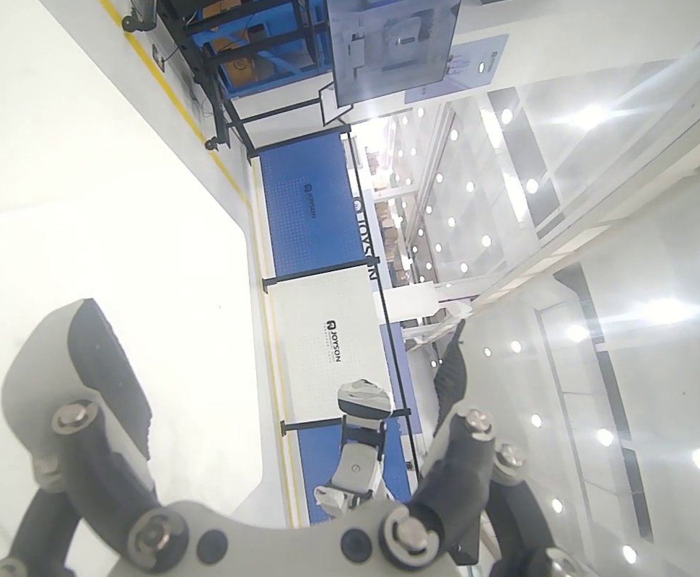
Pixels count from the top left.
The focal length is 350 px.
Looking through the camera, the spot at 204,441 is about 0.5 meters away.
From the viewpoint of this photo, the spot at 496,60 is 3.4 meters away.
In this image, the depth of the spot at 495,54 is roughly 3.3 meters.
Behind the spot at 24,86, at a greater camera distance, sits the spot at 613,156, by 3.8 meters.
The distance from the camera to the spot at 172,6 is 1.8 meters.
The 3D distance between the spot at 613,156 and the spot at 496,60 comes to 1.8 meters.
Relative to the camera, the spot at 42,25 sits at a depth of 0.3 meters.
